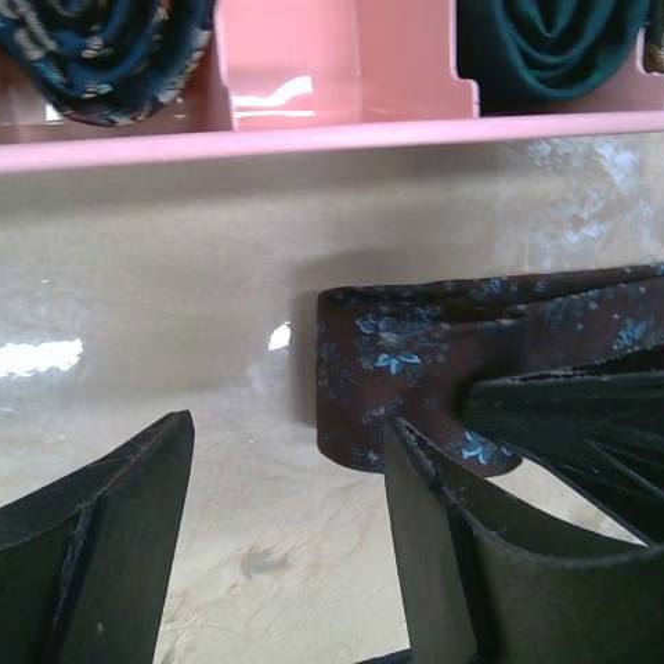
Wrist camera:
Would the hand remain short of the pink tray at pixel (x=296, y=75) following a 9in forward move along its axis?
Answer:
No.
